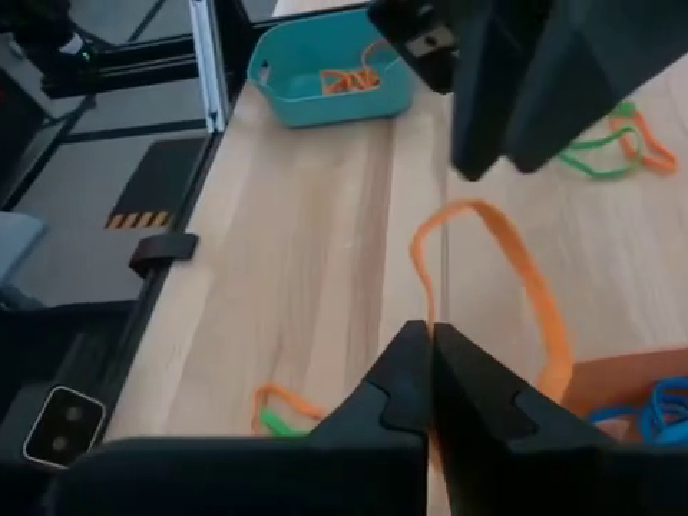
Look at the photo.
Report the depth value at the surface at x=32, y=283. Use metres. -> The camera is 1.721m from the surface at x=32, y=283.
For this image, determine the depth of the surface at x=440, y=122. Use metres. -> Around 0.419m.
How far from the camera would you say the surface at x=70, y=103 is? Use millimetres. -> Roughly 2449mm.
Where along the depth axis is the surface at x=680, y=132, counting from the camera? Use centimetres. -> Approximately 33.8cm.
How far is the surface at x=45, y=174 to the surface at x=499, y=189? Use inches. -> 89.5in
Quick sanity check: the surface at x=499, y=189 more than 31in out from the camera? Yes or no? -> No.
